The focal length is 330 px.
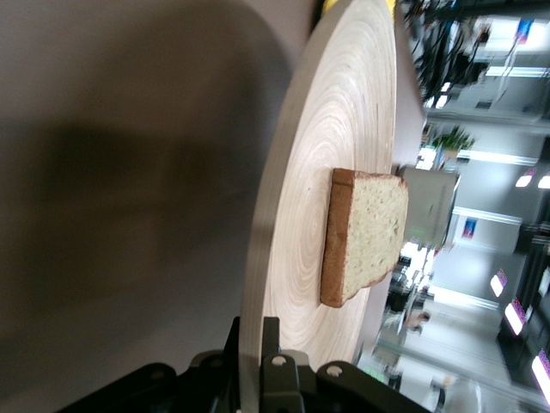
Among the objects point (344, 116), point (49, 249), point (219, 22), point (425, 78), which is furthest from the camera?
point (425, 78)

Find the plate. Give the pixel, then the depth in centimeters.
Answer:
(301, 215), 22.0 centimeters

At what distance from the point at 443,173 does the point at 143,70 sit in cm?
97.8

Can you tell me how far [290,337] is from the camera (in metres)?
0.233

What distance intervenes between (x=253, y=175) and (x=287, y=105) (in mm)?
147

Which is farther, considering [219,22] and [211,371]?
[219,22]

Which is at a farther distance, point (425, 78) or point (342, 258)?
point (425, 78)

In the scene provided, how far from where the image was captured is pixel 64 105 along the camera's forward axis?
12.9 centimetres

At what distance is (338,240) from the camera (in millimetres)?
273

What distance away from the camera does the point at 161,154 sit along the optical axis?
0.178 metres

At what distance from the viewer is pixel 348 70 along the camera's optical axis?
215 mm

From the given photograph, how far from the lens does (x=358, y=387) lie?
0.101 meters

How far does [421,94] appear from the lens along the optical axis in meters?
1.263

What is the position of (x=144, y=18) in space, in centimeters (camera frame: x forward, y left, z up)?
(15.2, 6.1, 8.8)

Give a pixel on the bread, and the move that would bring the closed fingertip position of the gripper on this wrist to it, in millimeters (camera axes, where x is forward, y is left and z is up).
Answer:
[366,232], offset (132, -89, 42)

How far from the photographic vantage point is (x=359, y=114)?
0.261 meters

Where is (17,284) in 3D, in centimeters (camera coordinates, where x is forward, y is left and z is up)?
(12.6, 9.9, -2.8)

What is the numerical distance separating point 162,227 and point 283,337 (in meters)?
0.105

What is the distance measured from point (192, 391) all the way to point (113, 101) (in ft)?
0.401
